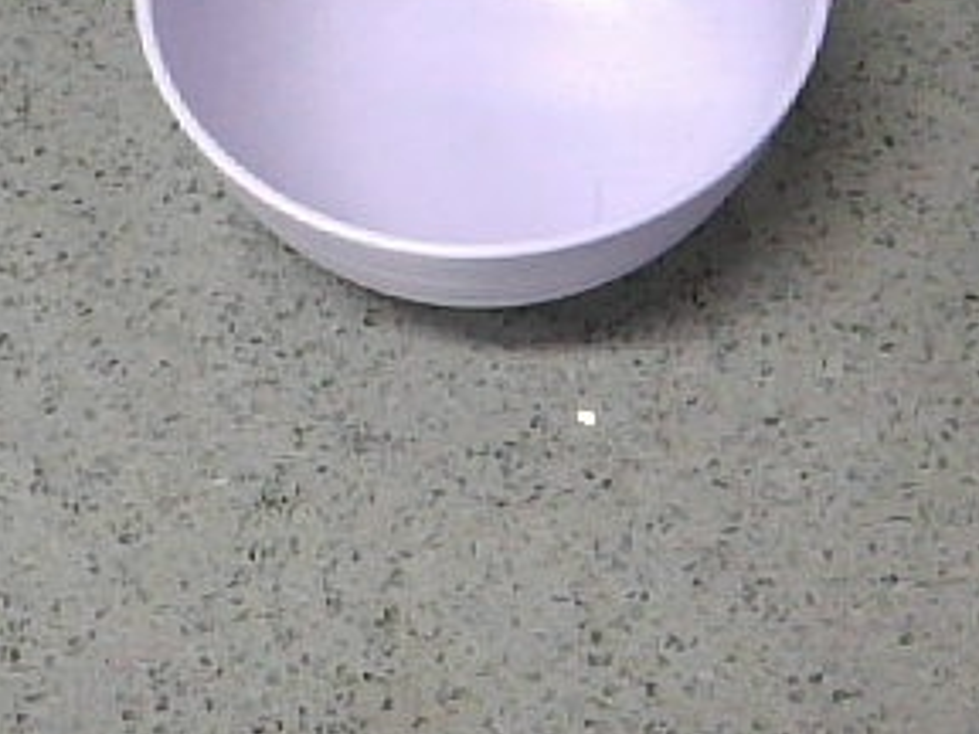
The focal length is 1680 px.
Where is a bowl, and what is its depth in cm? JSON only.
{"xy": [481, 35], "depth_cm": 37.4}
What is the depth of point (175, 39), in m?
0.327
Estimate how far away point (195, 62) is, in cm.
33.2
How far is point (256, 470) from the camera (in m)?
0.347
